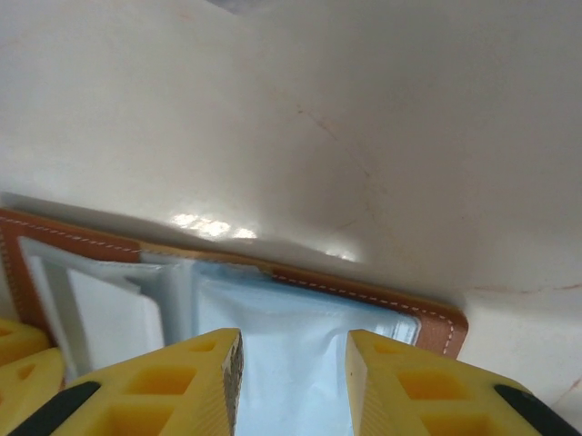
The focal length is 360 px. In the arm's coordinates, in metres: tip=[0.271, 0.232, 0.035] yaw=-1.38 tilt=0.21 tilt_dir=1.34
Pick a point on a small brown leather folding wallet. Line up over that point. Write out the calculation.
Small brown leather folding wallet: at (443, 326)
Where the gripper would land: (304, 310)
Offset right in the picture ≈ 0.041 m
Offset up in the picture ≈ -0.001 m
Picture right, in the arm's axes = (cos(yaw), sin(yaw)) = (cos(-1.38), sin(-1.38)) = (0.190, -0.982)
Picture up, in the arm's axes = (-sin(yaw), cos(yaw)) = (0.982, 0.190)
Move = offset right × picture right + offset up × picture up = 0.041 × (0.190, -0.982) + (-0.001) × (0.982, 0.190) = (0.007, -0.040) m
Target = tip + move = (0.271, 0.232) + (0.007, -0.040) = (0.278, 0.192) m
Length of the move = √(0.007² + (-0.040)²) = 0.041 m
Lined up before the move (within 0.02 m)? 0.041 ≥ 0.02, so no
